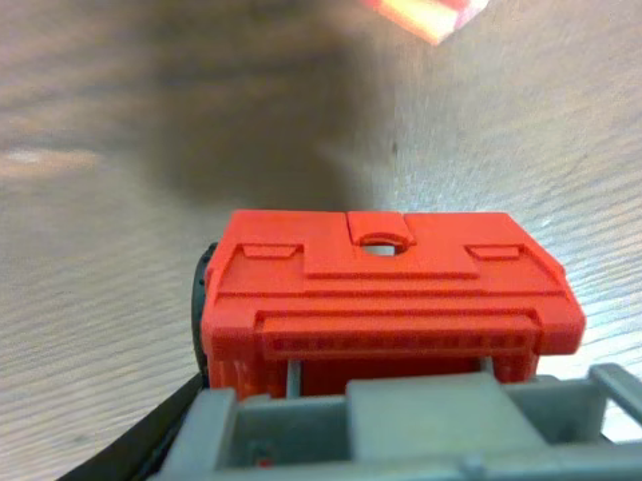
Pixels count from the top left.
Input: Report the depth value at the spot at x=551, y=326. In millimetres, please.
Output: about 69 millimetres
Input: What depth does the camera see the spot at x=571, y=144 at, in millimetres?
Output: about 156 millimetres
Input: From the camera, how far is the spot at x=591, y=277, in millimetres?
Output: about 168 millimetres
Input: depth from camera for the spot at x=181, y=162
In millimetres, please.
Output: about 162 millimetres
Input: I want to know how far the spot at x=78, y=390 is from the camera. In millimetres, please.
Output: about 187 millimetres
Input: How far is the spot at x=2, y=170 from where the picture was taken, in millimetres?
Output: about 165 millimetres
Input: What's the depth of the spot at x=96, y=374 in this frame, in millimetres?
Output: about 185 millimetres
